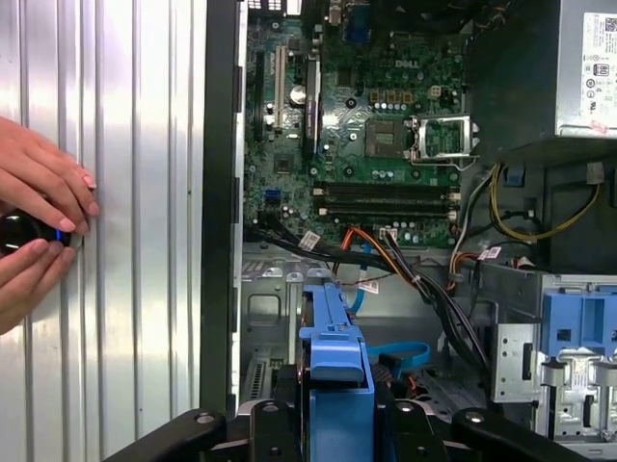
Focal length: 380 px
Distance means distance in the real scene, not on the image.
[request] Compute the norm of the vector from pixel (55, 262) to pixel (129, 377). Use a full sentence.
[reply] Pixel (55, 262) and pixel (129, 377) are 15.2 centimetres apart.
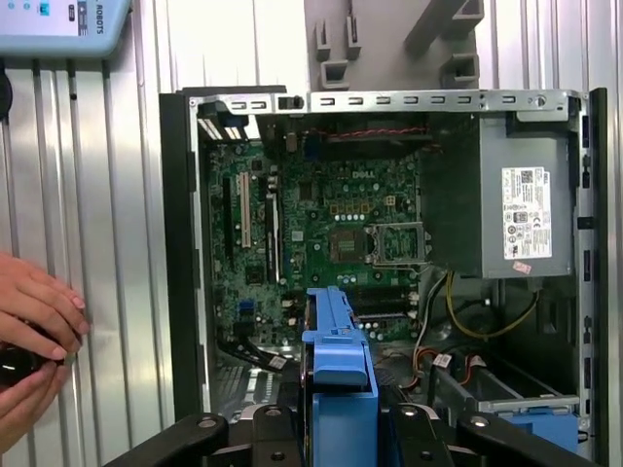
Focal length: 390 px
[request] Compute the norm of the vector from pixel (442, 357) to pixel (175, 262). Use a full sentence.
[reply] Pixel (442, 357) and pixel (175, 262) are 28.4 centimetres apart.
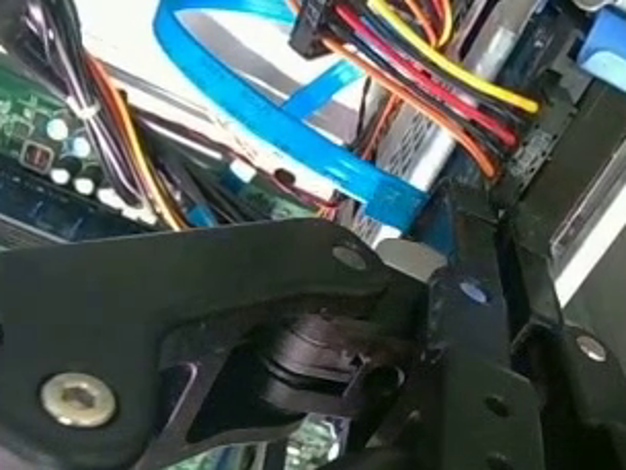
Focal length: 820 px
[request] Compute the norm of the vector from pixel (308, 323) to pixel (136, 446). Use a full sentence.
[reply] Pixel (308, 323) and pixel (136, 446) are 3.9 centimetres apart.
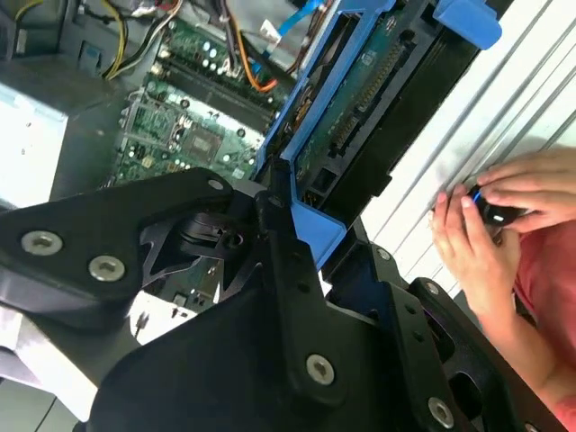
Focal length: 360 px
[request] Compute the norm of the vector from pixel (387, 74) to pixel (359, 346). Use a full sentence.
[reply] Pixel (387, 74) and pixel (359, 346) are 8.1 centimetres apart.
